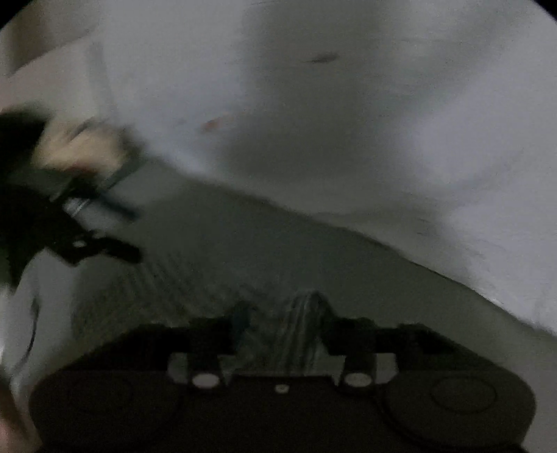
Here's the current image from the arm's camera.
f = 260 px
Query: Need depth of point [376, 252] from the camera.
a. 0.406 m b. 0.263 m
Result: a
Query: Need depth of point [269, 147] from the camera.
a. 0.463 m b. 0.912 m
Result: a
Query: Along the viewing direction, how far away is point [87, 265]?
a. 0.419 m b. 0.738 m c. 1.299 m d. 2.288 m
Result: a
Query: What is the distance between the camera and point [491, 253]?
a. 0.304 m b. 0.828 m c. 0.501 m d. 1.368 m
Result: a
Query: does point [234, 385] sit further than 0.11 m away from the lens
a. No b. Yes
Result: a
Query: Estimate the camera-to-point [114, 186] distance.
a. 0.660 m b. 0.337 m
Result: a
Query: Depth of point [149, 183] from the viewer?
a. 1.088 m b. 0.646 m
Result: b
